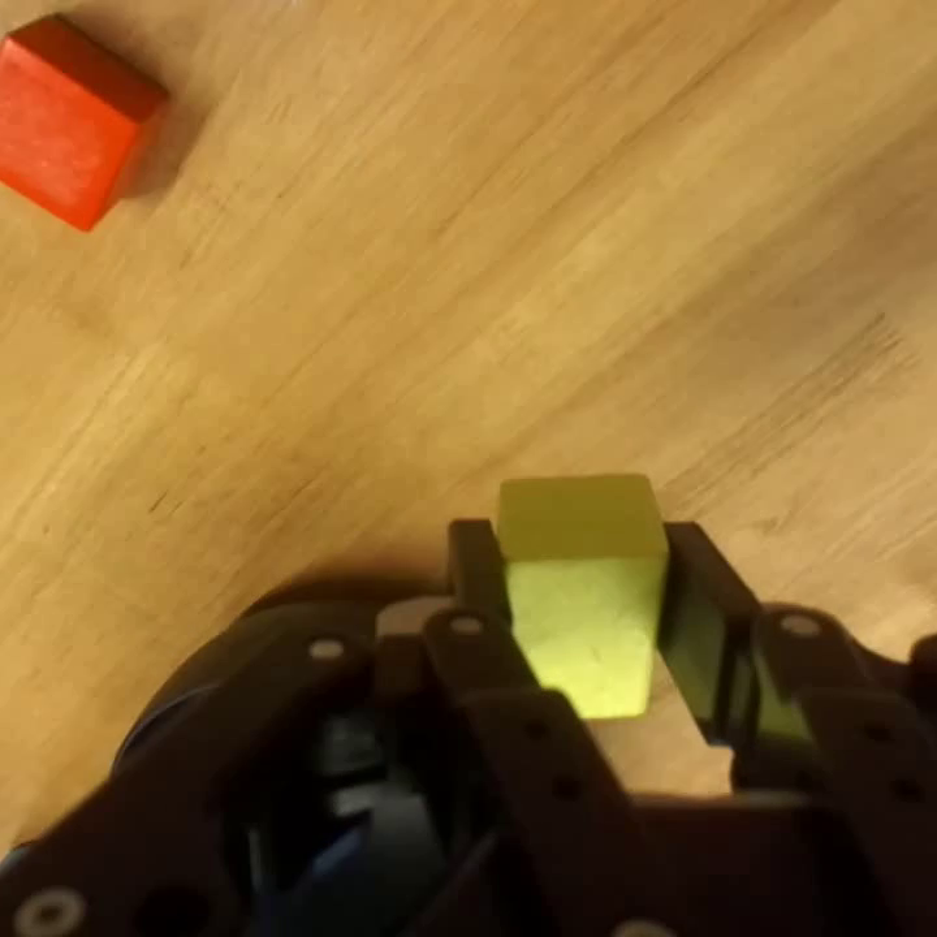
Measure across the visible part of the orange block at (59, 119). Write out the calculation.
True span ~ 4.4 cm
Opposite edges: (16, 190), (104, 49)
Apparent span = sqrt((104 - 16)**2 + (190 - 49)**2) = 166 px
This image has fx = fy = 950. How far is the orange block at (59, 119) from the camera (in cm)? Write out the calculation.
Depth = focal length * true span / apparent span = 950 * 4.4 / 166 = 25.2 cm
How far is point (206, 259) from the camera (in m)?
0.289
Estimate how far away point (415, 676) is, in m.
0.124
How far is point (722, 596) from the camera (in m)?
0.139
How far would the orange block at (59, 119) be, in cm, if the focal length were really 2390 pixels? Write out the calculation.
Depth = focal length * true span / apparent span = 2390 * 4.4 / 166 = 63.3 cm
